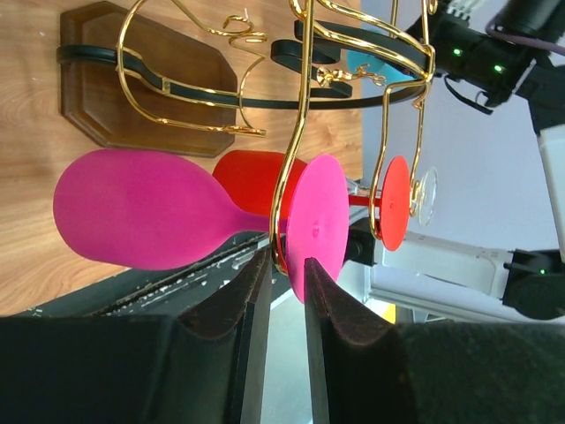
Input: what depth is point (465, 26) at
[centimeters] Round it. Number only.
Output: 45
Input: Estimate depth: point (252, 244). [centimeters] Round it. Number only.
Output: 56
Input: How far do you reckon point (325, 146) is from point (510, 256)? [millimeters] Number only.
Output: 379
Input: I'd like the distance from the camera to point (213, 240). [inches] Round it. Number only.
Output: 7
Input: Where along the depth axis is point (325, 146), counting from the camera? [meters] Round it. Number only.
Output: 0.70
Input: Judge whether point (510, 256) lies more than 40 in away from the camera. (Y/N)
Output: N
